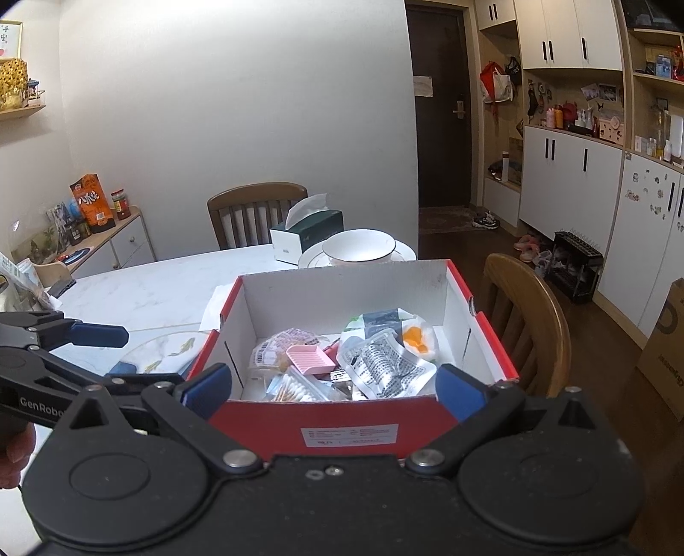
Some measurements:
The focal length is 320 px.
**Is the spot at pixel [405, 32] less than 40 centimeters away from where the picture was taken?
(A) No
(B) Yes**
A

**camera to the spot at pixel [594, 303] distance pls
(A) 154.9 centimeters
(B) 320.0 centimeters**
A

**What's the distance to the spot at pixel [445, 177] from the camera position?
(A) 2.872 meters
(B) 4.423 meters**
A

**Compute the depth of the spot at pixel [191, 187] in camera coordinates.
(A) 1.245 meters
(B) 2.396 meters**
A

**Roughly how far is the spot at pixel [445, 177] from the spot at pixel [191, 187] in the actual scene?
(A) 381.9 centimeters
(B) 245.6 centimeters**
B

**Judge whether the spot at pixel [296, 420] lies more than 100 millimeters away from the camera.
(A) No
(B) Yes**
B

